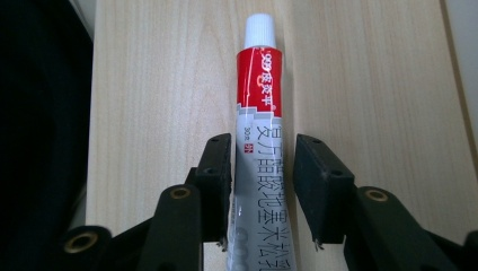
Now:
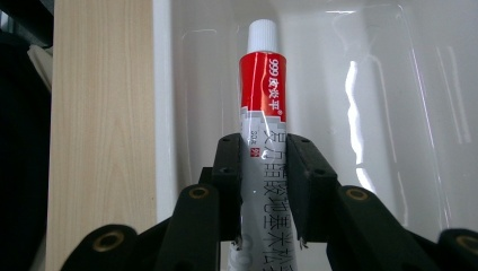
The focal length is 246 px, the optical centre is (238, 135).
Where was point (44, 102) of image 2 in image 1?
[77, 33]
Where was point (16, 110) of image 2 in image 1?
[39, 36]
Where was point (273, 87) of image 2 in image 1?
moved
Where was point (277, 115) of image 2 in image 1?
moved
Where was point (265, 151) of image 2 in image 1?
moved
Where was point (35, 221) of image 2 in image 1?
[61, 197]
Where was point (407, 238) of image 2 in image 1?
on the gripper
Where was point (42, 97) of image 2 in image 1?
[74, 28]
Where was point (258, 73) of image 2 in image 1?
moved
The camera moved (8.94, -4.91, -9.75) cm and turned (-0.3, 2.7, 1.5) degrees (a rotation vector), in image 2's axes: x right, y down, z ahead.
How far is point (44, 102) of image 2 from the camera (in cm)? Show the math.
Same point in image 1: (77, 33)
Lens distortion: small
With the camera's turn undone = (77, 33) rotated by (0.3, -2.7, -1.5) degrees = (57, 33)
Shift in y = 33 - 102 = -69 px
Pixels from centre = 33 - 135 = -102 px
Depth = (focal length * move down - pixels from centre * move ahead) / shift = (246 * (-4.91) - (-102) * (-9.75)) / (-69) = (-1207.86 - 994.5) / (-69) = -2202.36 / (-69) = 31.9 cm
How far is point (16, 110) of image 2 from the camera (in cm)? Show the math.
Same point in image 1: (39, 36)
Lens distortion: small
With the camera's turn undone = (39, 36) rotated by (0.3, -2.7, -1.5) degrees = (16, 36)
Shift in y = 36 - 110 = -74 px
Pixels from centre = 36 - 135 = -99 px
Depth = (focal length * move down - pixels from centre * move ahead) / shift = (246 * (-4.91) - (-99) * (-9.75)) / (-74) = (-1207.86 - 965.25) / (-74) = -2173.11 / (-74) = 29.4 cm
